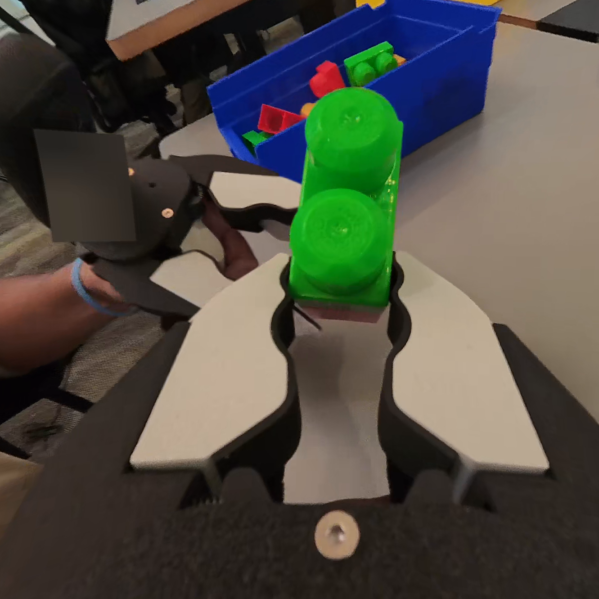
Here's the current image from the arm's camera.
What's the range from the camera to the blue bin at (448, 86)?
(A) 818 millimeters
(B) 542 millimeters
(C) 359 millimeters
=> C
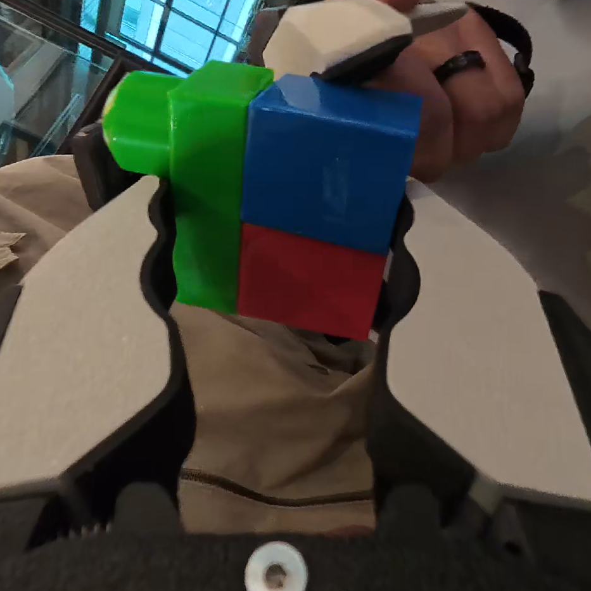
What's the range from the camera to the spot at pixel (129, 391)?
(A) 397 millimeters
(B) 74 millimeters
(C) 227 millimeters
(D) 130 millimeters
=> B
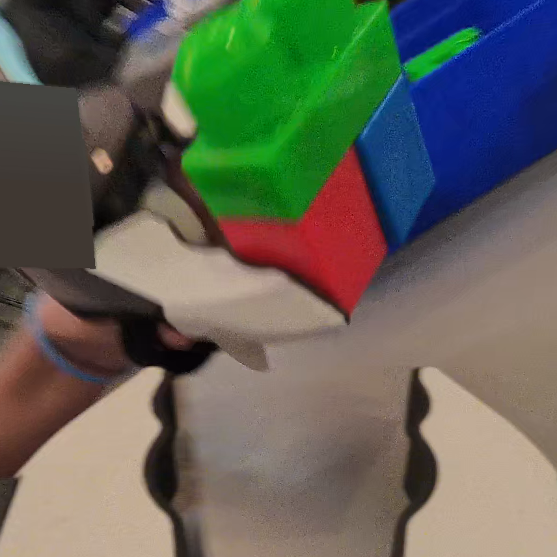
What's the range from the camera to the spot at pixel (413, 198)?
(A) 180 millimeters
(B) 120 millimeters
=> A
